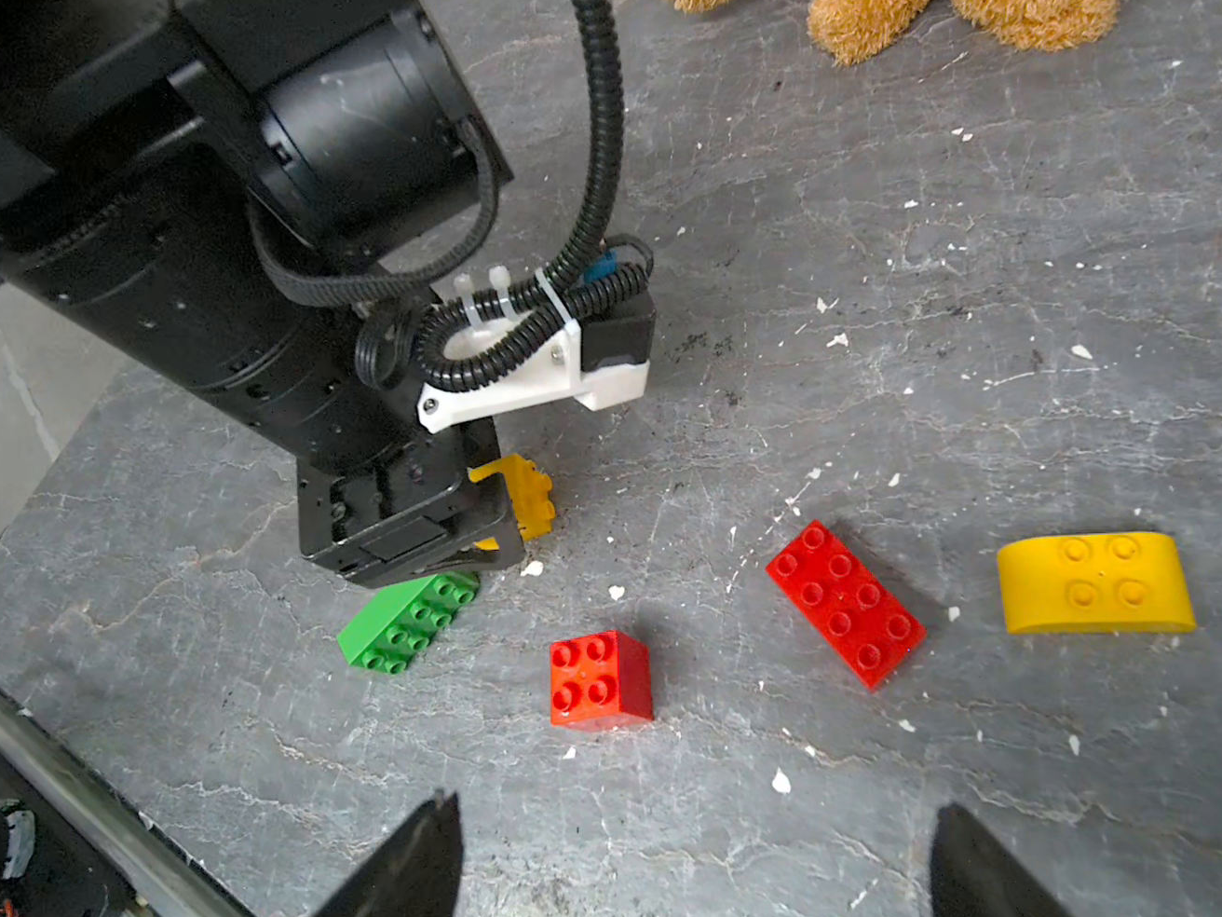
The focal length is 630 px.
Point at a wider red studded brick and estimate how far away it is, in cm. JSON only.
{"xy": [835, 592], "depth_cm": 26.5}
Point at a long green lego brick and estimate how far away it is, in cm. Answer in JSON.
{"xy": [407, 615], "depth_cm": 31.6}
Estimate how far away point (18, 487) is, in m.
0.520
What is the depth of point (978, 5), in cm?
36.9
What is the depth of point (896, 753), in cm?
25.1
